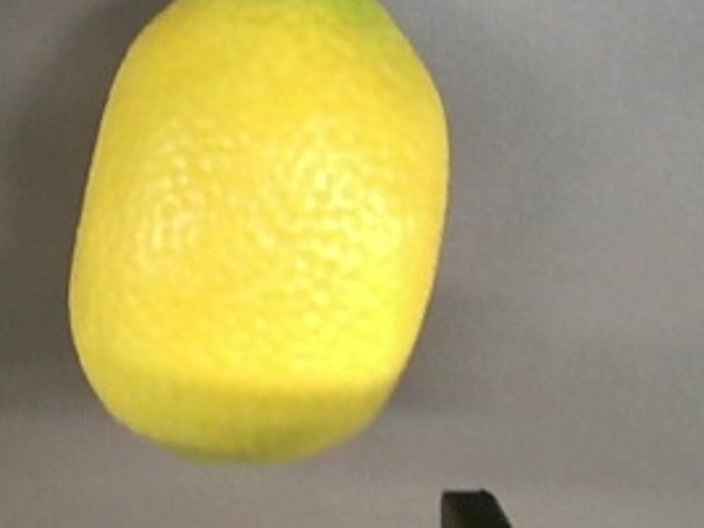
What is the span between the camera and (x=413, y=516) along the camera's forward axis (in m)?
0.237

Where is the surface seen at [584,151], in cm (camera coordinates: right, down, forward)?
(4.5, -2.3, 20.6)

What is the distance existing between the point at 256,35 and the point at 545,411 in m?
0.119

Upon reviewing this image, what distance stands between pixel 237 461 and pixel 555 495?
0.097 metres

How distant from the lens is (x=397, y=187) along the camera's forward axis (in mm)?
149

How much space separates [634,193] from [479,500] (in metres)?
0.085

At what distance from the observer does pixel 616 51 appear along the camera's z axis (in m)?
0.199

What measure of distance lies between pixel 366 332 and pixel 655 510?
118 mm

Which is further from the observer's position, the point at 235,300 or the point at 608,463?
the point at 608,463

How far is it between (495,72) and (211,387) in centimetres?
8.6

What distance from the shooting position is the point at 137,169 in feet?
0.477

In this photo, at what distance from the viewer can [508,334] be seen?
8.70 inches

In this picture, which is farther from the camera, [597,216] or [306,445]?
[597,216]

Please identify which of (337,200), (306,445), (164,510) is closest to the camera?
(337,200)

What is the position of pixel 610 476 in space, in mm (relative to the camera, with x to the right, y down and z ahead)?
(55, 45, 238)

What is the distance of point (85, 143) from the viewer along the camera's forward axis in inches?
7.62

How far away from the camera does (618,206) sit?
212mm

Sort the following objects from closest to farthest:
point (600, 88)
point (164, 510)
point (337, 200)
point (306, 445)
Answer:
point (337, 200) < point (306, 445) < point (600, 88) < point (164, 510)

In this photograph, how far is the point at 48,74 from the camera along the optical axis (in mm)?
187

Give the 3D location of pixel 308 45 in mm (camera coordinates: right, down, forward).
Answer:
(-6, -31, 145)

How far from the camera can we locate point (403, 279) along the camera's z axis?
0.154 metres

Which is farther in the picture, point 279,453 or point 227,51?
point 279,453

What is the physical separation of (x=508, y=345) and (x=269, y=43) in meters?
0.101
